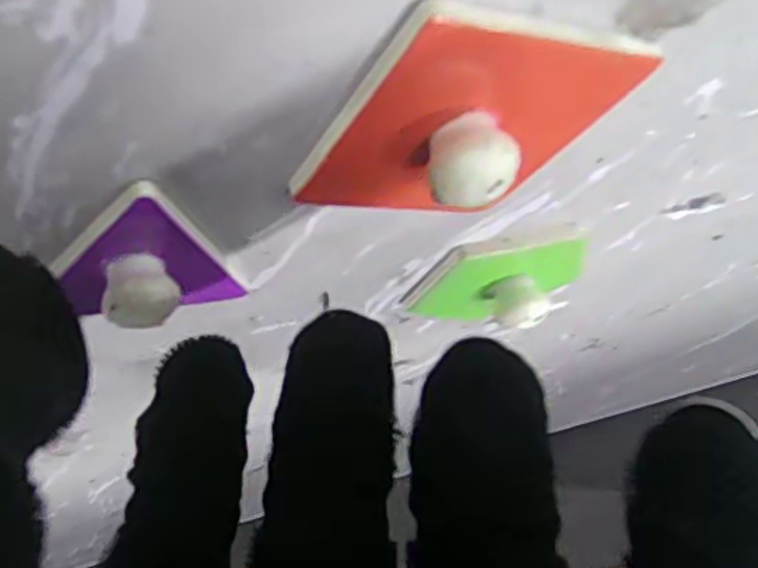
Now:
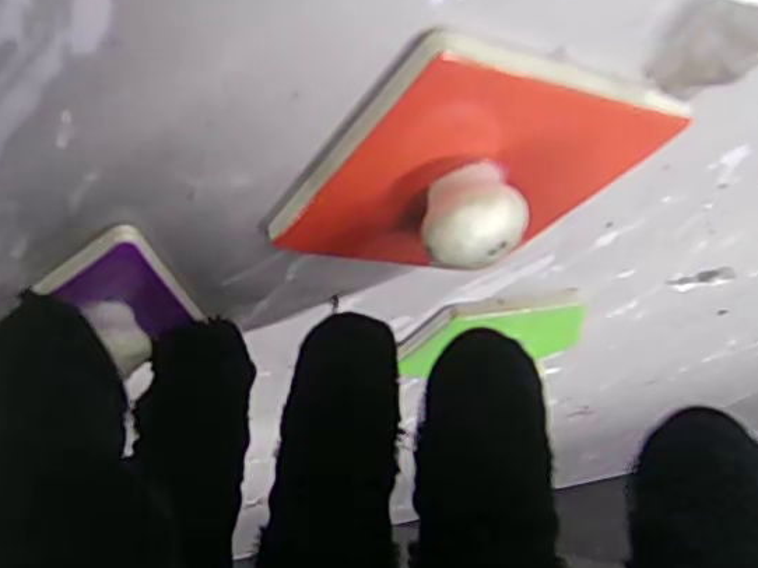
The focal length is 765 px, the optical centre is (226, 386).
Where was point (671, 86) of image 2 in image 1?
[641, 30]
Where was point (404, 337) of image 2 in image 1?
[416, 285]
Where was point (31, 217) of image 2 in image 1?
[80, 188]
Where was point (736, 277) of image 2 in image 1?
[726, 202]
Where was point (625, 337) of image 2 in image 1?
[627, 267]
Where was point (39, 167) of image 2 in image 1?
[86, 143]
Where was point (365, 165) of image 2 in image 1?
[372, 121]
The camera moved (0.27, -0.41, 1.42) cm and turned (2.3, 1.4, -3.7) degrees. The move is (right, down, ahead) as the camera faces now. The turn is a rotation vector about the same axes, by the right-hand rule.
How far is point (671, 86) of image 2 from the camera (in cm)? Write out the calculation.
In image 1: (641, 30)
Lens distortion: small
With the camera's turn undone = (641, 30) rotated by (-2.3, -1.4, 3.7) degrees = (631, 97)
Parallax in x = 631 − 671 = -40 px
Pixels from centre = 631 − 226 = 405 px
Depth = (focal length × move right − pixels from centre × move ahead) ÷ parallax = (765 × 0.27 − 405 × 1.42) ÷ (-40) = (206.55 − 575.1) ÷ (-40) = -368.55 ÷ (-40) = 9.2 cm
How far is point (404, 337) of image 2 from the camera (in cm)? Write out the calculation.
In image 1: (416, 285)
Lens distortion: small
With the camera's turn undone = (416, 285) rotated by (-2.3, -1.4, 3.7) degrees = (401, 328)
Parallax in y = 328 − 337 = -9 px, too small to triangulate
Depth ≈ 16.2 cm
